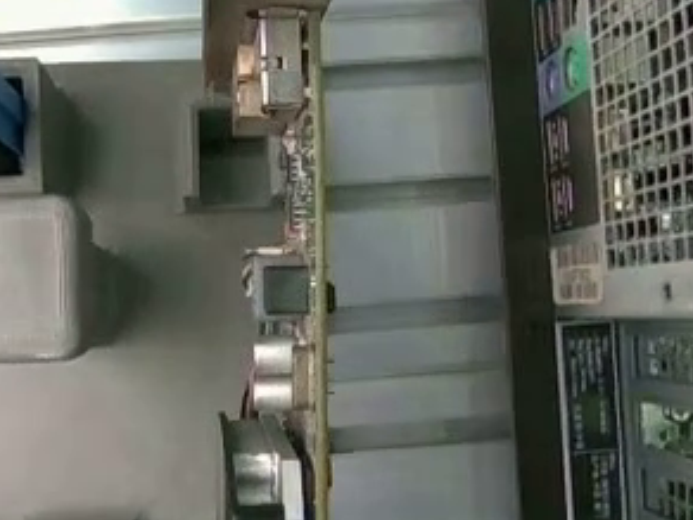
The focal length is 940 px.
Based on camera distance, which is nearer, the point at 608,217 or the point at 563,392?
the point at 608,217

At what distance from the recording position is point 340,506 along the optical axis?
0.307 meters

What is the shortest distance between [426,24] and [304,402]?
0.199 meters

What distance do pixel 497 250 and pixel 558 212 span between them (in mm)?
29

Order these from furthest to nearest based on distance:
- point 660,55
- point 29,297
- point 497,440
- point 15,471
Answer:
1. point 497,440
2. point 15,471
3. point 660,55
4. point 29,297

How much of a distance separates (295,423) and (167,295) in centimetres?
15.7

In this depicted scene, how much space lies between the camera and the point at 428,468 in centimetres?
31.1

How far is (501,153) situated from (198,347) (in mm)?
114

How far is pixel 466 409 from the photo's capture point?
314mm

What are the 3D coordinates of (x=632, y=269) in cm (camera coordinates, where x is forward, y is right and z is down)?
(24.8, 7.2, 0.3)

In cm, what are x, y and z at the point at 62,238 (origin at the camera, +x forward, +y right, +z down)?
(15.8, -4.9, -0.4)

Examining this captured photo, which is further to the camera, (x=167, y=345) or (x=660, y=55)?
(x=167, y=345)

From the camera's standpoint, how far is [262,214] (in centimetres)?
30.5

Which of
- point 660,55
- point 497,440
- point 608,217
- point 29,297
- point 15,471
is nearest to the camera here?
point 29,297

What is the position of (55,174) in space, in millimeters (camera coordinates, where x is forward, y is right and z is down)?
(271, -86, -25)

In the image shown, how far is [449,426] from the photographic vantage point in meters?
0.313

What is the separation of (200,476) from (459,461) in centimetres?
8.6

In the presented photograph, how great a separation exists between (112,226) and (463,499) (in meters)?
0.147

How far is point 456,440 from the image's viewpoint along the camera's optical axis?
0.313m

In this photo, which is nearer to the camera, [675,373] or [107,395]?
[675,373]

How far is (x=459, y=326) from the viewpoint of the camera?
0.315 m

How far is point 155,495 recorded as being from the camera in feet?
0.969

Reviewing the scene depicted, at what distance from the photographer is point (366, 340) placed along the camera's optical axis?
311 mm
